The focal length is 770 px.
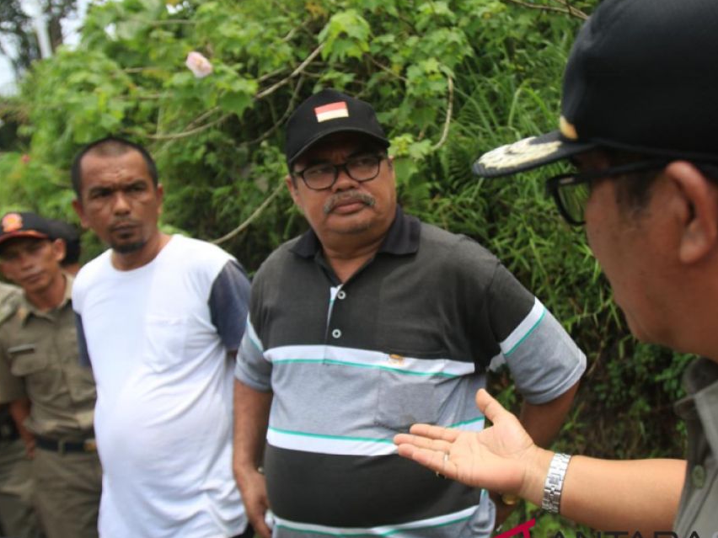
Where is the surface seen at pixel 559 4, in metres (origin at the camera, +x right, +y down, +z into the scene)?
(1.05, -1.39, 4.02)

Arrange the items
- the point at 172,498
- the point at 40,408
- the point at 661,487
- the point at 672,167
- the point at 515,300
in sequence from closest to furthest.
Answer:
the point at 672,167 → the point at 661,487 → the point at 515,300 → the point at 172,498 → the point at 40,408

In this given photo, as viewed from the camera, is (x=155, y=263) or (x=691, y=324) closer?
(x=691, y=324)

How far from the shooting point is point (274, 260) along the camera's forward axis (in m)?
2.47

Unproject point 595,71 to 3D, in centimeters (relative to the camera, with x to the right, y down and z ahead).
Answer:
(29, -25, 95)

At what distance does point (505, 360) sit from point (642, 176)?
4.54 feet

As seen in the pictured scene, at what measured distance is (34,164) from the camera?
18.6ft

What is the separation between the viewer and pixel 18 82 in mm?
8966

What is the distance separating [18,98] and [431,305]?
23.4 ft

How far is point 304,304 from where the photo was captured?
2302 millimetres

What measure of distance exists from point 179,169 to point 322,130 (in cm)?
320

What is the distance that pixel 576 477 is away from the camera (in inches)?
55.6

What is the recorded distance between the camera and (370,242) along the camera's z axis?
2.32 meters

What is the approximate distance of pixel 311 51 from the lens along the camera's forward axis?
15.8 feet

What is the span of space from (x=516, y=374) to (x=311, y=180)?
845mm

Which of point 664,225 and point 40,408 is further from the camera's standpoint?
point 40,408

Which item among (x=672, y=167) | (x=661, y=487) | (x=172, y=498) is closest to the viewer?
(x=672, y=167)

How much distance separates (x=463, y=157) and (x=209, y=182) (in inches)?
76.7

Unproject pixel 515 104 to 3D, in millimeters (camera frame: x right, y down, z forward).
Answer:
(805, -846, 3942)

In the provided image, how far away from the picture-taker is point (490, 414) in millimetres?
1497

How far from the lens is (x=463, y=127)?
13.6 feet

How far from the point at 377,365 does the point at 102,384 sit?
1.27m
